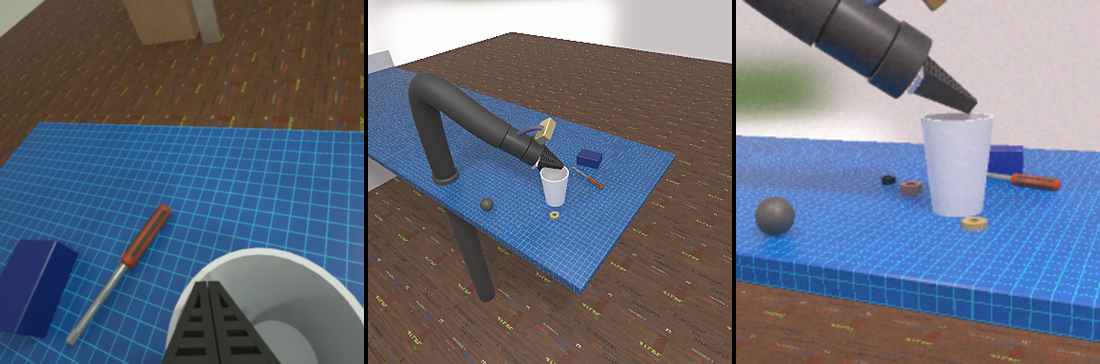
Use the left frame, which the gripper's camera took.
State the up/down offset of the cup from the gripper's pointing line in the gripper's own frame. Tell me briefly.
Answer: That's 44 mm down, gripper frame.
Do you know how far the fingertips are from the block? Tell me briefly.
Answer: My estimate: 201 mm.
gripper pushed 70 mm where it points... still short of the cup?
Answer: Nope.
